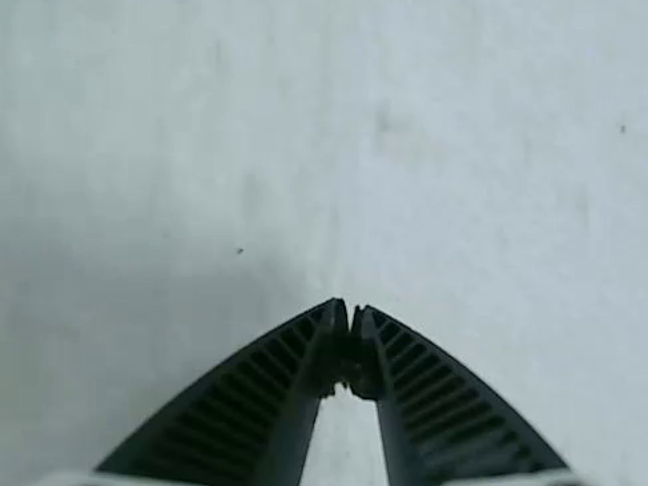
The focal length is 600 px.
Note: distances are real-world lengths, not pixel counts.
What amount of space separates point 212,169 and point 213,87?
2.0cm

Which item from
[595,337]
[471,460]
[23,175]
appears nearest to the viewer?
[471,460]

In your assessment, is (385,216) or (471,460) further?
(385,216)

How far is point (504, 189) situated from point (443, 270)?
0.105 feet

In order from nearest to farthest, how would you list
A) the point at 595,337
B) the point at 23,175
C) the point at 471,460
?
the point at 471,460 → the point at 23,175 → the point at 595,337

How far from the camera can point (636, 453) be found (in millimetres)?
189

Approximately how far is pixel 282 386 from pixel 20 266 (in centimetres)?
6.7

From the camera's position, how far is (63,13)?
134 millimetres

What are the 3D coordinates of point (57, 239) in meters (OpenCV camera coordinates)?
(-0.057, -0.001, 0.135)

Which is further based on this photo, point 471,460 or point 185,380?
point 185,380

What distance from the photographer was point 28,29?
0.13 metres

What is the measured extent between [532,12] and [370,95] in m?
0.06

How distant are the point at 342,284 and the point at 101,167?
0.06 meters

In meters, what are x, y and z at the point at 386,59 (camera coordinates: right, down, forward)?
(0.017, -0.050, 0.161)

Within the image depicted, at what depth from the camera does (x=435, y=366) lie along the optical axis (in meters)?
0.10

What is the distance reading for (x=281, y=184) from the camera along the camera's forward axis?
5.92 inches

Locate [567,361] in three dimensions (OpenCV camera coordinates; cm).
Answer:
(7.5, 3.6, 18.1)

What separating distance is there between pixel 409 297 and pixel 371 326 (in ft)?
0.15

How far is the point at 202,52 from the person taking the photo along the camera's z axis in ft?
0.47

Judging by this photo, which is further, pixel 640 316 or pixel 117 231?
pixel 640 316

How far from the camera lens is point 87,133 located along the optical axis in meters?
0.14

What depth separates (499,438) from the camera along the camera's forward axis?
8.9 centimetres

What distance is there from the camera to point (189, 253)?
0.14m
